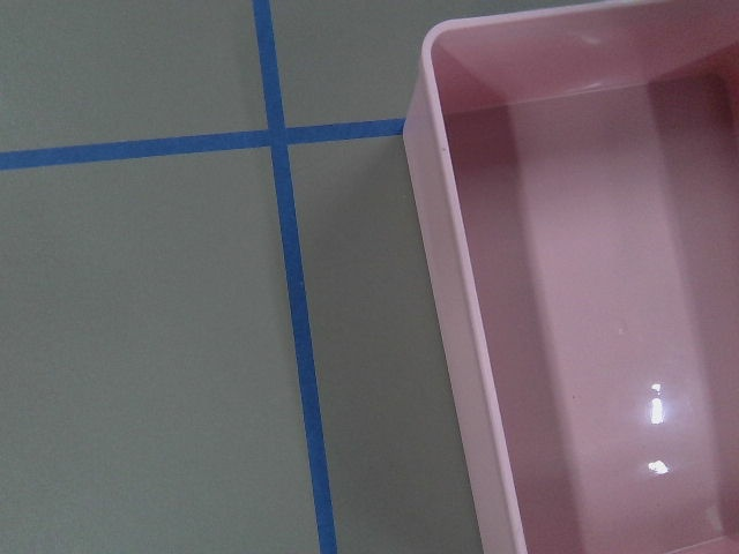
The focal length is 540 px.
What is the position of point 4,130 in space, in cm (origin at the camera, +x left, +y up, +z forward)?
(20.6, 8.4, 30.1)

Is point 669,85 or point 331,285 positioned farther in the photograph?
point 669,85

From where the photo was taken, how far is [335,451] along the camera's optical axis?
1.035ft

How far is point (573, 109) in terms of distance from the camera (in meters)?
0.34

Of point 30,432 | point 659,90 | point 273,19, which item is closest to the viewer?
point 30,432

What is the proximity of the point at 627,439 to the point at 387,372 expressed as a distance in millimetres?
156

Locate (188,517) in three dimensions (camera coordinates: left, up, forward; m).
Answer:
(0.103, -0.135, 0.304)

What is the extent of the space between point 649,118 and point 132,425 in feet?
1.20

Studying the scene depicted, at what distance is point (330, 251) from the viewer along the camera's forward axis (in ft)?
1.05

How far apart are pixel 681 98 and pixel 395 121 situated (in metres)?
0.19

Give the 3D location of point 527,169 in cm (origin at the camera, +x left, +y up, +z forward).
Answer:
(-9.7, 6.9, 33.2)

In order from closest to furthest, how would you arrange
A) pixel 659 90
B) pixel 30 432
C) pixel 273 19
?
pixel 30 432 < pixel 273 19 < pixel 659 90

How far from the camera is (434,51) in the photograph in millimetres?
240

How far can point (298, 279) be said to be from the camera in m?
0.32

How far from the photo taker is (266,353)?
12.32 inches

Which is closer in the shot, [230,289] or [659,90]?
[230,289]

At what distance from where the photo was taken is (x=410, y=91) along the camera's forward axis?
1.081 feet

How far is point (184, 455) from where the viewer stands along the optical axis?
30.5 centimetres

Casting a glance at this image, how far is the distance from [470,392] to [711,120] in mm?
250

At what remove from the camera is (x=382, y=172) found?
12.81 inches

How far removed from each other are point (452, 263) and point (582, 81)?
0.533 ft

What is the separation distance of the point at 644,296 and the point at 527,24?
0.19 m

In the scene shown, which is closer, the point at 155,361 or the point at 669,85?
the point at 155,361
